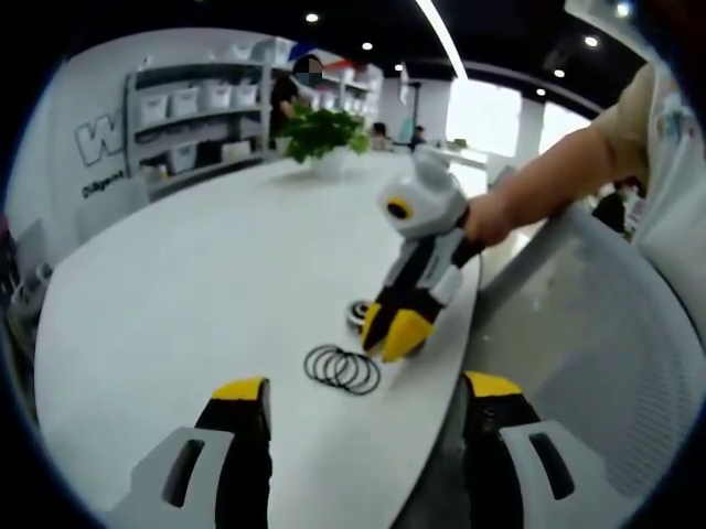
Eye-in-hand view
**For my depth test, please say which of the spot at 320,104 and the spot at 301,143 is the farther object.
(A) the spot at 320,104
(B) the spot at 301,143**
A

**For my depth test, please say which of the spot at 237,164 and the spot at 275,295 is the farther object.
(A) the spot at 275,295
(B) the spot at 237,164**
B

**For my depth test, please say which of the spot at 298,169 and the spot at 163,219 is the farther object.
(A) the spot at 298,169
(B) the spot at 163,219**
A

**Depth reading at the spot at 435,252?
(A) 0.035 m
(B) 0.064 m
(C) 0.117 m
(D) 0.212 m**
D

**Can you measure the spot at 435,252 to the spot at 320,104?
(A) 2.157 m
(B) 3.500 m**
B

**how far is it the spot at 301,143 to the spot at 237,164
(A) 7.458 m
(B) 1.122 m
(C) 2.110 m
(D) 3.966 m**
C

